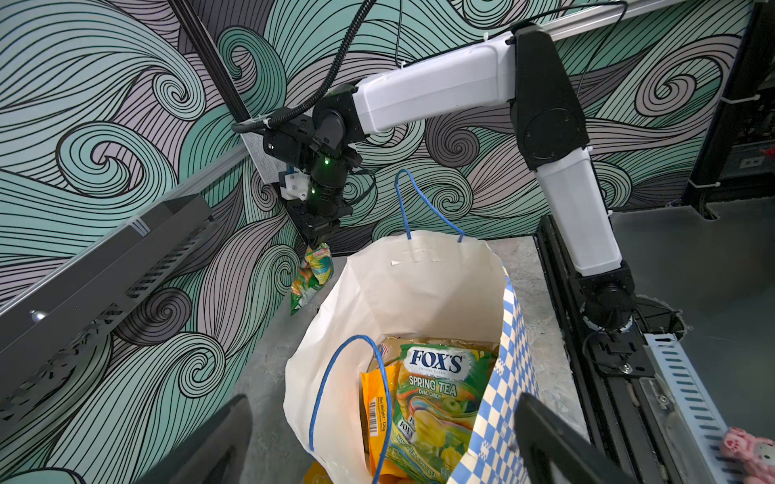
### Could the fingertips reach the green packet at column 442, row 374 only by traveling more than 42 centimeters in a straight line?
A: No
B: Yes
A

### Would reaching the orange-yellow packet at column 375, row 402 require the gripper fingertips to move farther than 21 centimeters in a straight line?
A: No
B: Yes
B

